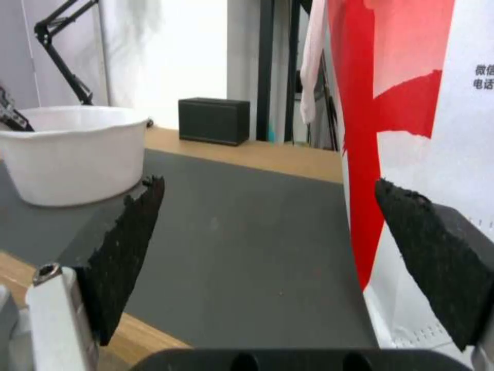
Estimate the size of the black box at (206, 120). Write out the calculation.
Actual size: about 22.2 cm
Opposite edges: (179, 119), (249, 123)
Size in the image = sqrt((249 - 179)^2 + (123 - 119)^2) = 70 px
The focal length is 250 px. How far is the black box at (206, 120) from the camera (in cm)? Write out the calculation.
Distance from the camera = focal length * actual size / size in the image = 250 * 22.2 / 70 = 79.3 cm
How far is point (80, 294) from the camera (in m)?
0.073
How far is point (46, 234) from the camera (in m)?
0.342
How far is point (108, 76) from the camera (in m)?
1.024
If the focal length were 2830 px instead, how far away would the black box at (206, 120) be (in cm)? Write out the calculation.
Distance from the camera = focal length * actual size / size in the image = 2830 * 22.2 / 70 = 897.5 cm
